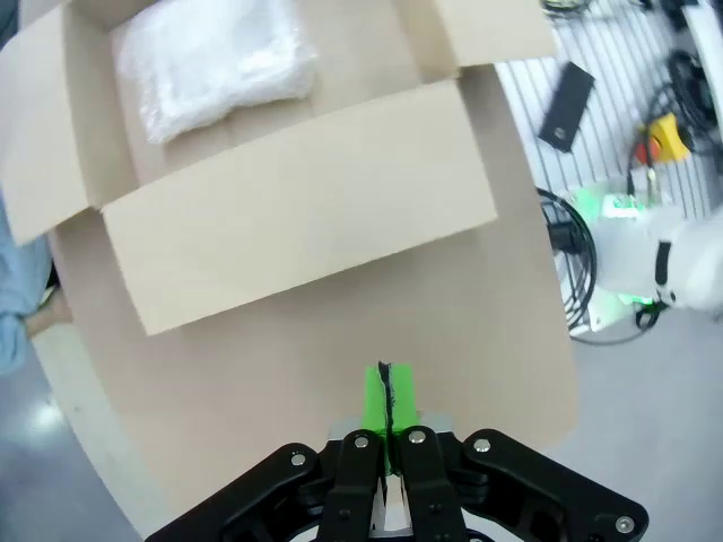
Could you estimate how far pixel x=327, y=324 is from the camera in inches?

17.8 inches

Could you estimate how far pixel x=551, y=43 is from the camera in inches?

12.7 inches

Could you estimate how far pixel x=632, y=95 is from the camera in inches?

22.0 inches

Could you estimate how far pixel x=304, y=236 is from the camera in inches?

13.2 inches

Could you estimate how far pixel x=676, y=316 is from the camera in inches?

51.7 inches

